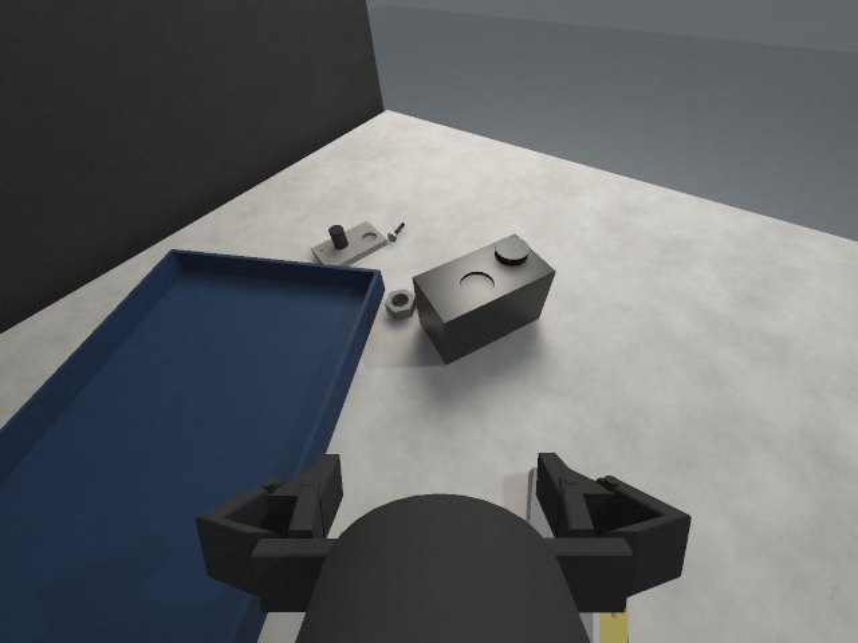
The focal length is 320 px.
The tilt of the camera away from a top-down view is 36 degrees.
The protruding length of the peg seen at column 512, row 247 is 0.9 centimetres.
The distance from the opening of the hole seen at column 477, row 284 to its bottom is 0.4 centimetres.
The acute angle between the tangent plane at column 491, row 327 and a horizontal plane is 90 degrees.
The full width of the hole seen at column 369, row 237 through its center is 2.2 centimetres.
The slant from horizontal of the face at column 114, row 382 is 0 degrees.
